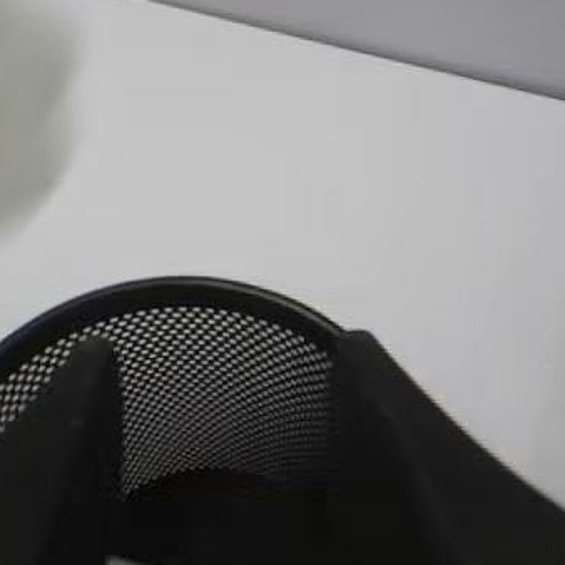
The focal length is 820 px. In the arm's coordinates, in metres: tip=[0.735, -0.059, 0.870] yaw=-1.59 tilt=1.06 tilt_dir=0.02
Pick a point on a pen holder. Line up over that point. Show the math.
Pen holder: at (199, 345)
Going straight down, the gripper lands at: (248, 556)
Error right in the image ≈ -0.007 m
Error up in the image ≈ 0.027 m
Image right, in the arm's axes = (cos(yaw), sin(yaw)) = (cos(-1.59), sin(-1.59)) = (-0.019, -1.000)
Image up, in the arm's axes = (-sin(yaw), cos(yaw)) = (1.000, -0.019)
Move = error right * image right + error up * image up = -0.007 * (-0.019, -1.000) + 0.027 * (1.000, -0.019) = (0.027, 0.006) m
New position = tip + move = (0.735, -0.059) + (0.027, 0.006) = (0.762, -0.053) m
Distance to move = sqrt(0.027^2 + 0.006^2) = 0.028 m
Lined up before the move (within 0.02 m)? 0.028 >= 0.02, so no
